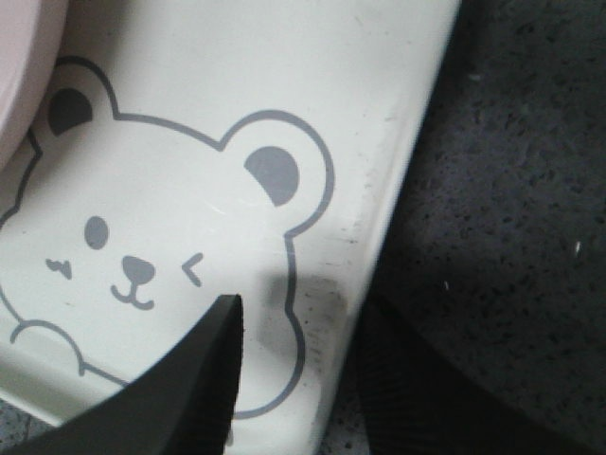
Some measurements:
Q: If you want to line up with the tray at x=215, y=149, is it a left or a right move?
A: left
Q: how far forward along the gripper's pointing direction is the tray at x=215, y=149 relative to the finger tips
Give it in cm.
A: 2.9
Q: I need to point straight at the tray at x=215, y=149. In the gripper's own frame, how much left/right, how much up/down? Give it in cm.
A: left by 2.4 / up by 4.0
